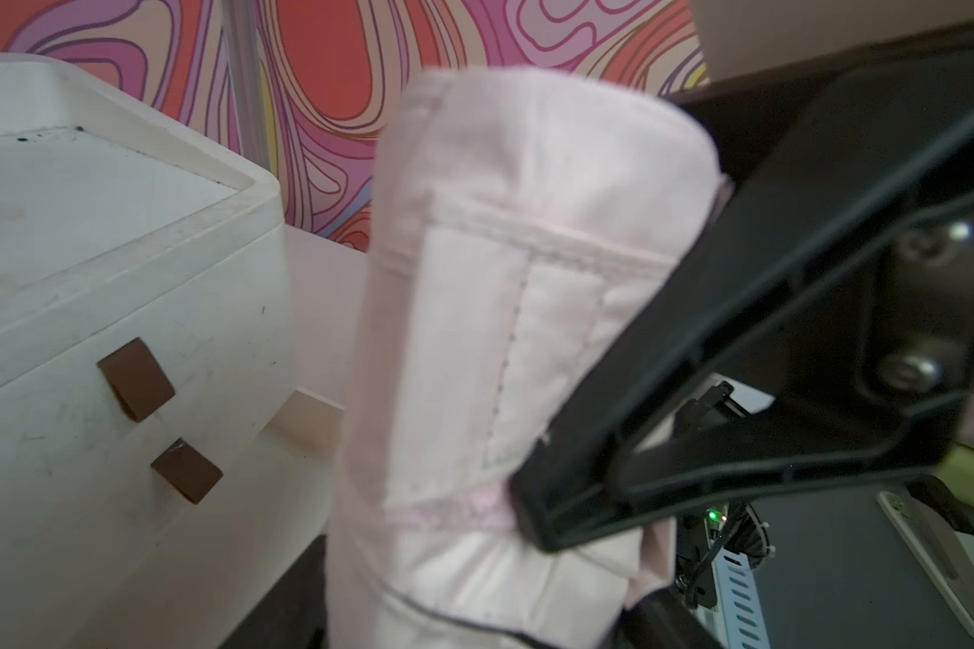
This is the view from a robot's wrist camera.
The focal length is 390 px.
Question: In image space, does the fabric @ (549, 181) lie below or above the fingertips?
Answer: above

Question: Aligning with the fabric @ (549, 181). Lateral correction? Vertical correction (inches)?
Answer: right: 0, up: 3

